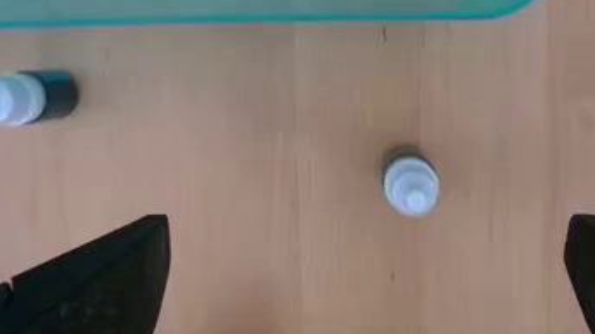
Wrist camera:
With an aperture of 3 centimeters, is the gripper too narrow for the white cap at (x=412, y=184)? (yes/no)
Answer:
no
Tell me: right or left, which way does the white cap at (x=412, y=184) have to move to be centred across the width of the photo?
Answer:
left
